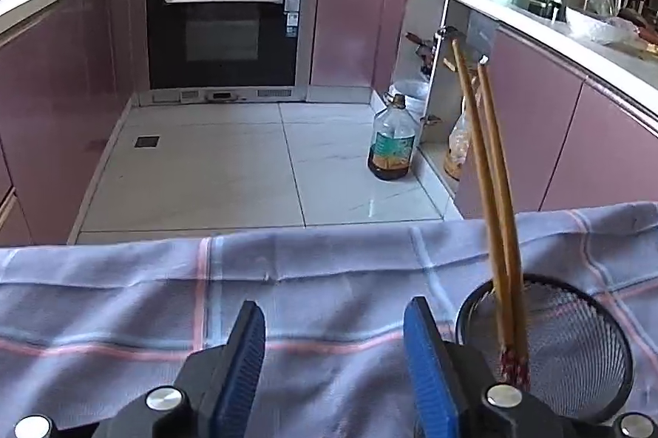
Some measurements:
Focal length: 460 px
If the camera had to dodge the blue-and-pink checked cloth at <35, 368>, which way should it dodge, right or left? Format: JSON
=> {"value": "right"}
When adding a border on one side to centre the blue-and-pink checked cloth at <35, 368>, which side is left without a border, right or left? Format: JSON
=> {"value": "right"}
